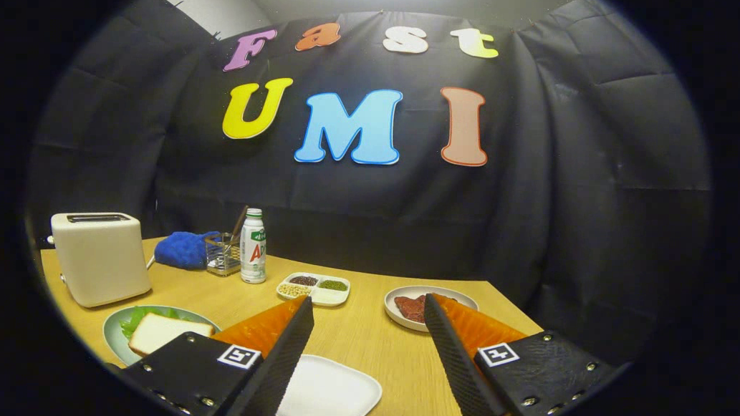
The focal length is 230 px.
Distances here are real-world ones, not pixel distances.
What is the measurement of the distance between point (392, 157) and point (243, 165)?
0.542 m

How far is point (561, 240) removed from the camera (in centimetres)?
53.1

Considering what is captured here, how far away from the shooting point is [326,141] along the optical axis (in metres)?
0.744

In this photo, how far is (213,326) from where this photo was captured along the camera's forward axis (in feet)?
0.757

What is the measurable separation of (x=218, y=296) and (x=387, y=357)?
0.342 m

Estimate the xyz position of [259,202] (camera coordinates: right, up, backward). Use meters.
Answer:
(-0.385, 0.022, -0.757)

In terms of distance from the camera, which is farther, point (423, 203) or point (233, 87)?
point (233, 87)

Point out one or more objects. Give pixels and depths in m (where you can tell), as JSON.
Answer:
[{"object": "pale green plate", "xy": [113, 337]}, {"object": "wooden table", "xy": [367, 333], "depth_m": 0.345}, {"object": "glass holder", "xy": [223, 254]}, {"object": "white square tray", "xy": [331, 397]}, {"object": "blue cloth", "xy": [184, 249], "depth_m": 0.452}, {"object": "bottle", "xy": [253, 246], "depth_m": 0.491}]

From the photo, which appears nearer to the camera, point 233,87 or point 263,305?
point 263,305

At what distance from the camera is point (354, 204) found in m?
0.721

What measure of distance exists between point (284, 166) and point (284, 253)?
13.27 inches

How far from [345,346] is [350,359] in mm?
35

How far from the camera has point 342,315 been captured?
0.402 meters

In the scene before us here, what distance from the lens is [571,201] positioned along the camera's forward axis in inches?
20.41

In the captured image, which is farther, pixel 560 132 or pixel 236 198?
pixel 236 198

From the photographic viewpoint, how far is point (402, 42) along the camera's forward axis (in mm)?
734

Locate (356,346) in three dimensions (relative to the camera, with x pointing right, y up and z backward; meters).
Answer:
(-0.021, -0.244, -0.303)

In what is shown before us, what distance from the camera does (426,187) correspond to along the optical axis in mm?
700
